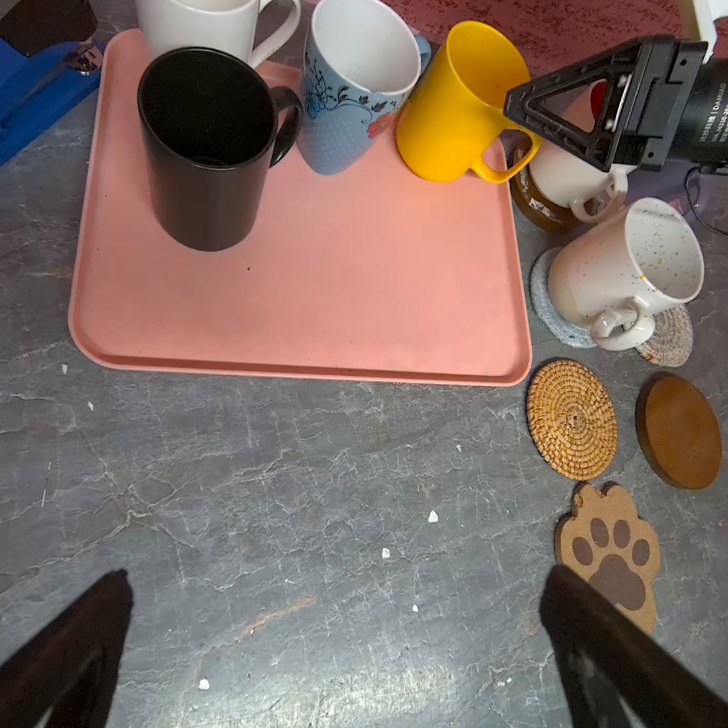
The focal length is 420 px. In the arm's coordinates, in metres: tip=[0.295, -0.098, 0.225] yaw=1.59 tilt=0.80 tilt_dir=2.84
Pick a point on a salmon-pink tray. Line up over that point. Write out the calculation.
Salmon-pink tray: pixel (371, 282)
Spot straight below the gripper: (237, 522)
Error right in the picture ≈ 0.106 m
Error up in the picture ≈ 0.183 m
Picture right, in the arm's axes = (cos(yaw), sin(yaw)) = (cos(1.59), sin(1.59)) = (-0.019, 1.000)
Picture up, in the arm's axes = (-sin(yaw), cos(yaw)) = (-1.000, -0.019)
Move = error right × picture right + error up × picture up = 0.106 × (-0.019, 1.000) + 0.183 × (-1.000, -0.019) = (-0.185, 0.103) m
Target = tip + move = (0.295, -0.098) + (-0.185, 0.103) = (0.110, 0.005) m
Length of the move = √((-0.185)² + 0.103²) = 0.212 m
Already lined up (within 0.02 m)? 0.212 ≥ 0.02, so no
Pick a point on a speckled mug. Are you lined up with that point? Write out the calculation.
Speckled mug: pixel (628, 269)
Spot straight below the gripper: (237, 522)
Error right in the picture ≈ 0.293 m
Error up in the picture ≈ 0.178 m
Picture right, in the arm's axes = (cos(yaw), sin(yaw)) = (cos(1.59), sin(1.59)) = (-0.019, 1.000)
Picture up, in the arm's axes = (-sin(yaw), cos(yaw)) = (-1.000, -0.019)
Move = error right × picture right + error up × picture up = 0.293 × (-0.019, 1.000) + 0.178 × (-1.000, -0.019) = (-0.184, 0.290) m
Target = tip + move = (0.295, -0.098) + (-0.184, 0.290) = (0.111, 0.192) m
Length of the move = √((-0.184)² + 0.290²) = 0.343 m
Lined up (within 0.02 m)? 0.343 ≥ 0.02, so no
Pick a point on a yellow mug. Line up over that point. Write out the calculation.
Yellow mug: pixel (450, 121)
Spot straight below the gripper: (237, 522)
Error right in the picture ≈ 0.149 m
Error up in the picture ≈ 0.291 m
Picture right, in the arm's axes = (cos(yaw), sin(yaw)) = (cos(1.59), sin(1.59)) = (-0.019, 1.000)
Picture up, in the arm's axes = (-sin(yaw), cos(yaw)) = (-1.000, -0.019)
Move = error right × picture right + error up × picture up = 0.149 × (-0.019, 1.000) + 0.291 × (-1.000, -0.019) = (-0.294, 0.143) m
Target = tip + move = (0.295, -0.098) + (-0.294, 0.143) = (0.001, 0.045) m
Length of the move = √((-0.294)² + 0.143²) = 0.327 m
Already lined up (within 0.02 m)? 0.327 ≥ 0.02, so no
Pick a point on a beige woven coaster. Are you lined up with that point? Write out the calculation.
Beige woven coaster: pixel (570, 408)
Spot straight below the gripper: (237, 522)
Error right in the picture ≈ 0.310 m
Error up in the picture ≈ 0.087 m
Picture right, in the arm's axes = (cos(yaw), sin(yaw)) = (cos(1.59), sin(1.59)) = (-0.019, 1.000)
Picture up, in the arm's axes = (-sin(yaw), cos(yaw)) = (-1.000, -0.019)
Move = error right × picture right + error up × picture up = 0.310 × (-0.019, 1.000) + 0.087 × (-1.000, -0.019) = (-0.093, 0.308) m
Target = tip + move = (0.295, -0.098) + (-0.093, 0.308) = (0.202, 0.210) m
Length of the move = √((-0.093)² + 0.308²) = 0.322 m
Lined up (within 0.02 m)? 0.322 ≥ 0.02, so no
